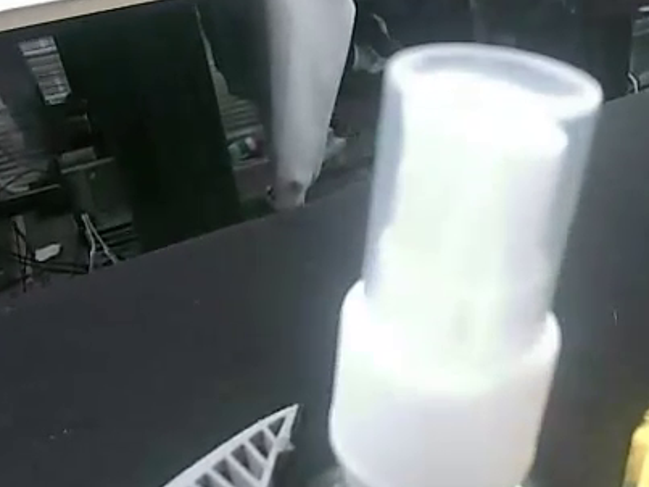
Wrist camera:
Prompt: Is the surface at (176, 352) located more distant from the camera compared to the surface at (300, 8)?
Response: No

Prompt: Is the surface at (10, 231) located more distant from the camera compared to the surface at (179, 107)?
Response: Yes

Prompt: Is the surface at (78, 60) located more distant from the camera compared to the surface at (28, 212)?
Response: No

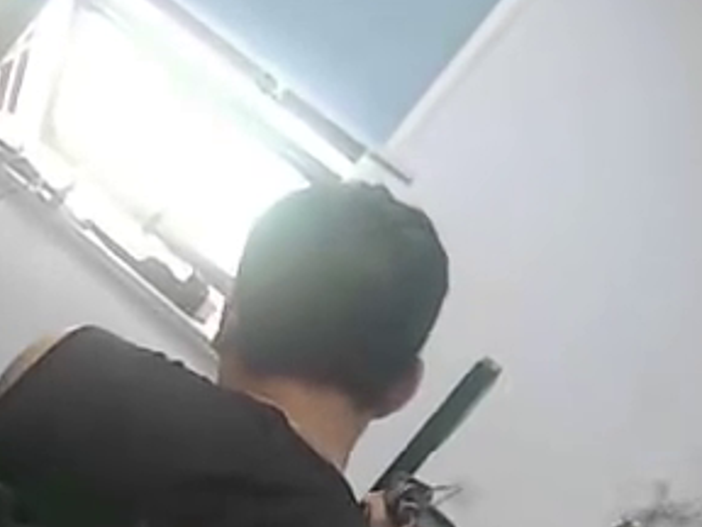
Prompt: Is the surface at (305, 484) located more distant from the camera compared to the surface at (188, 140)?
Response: No

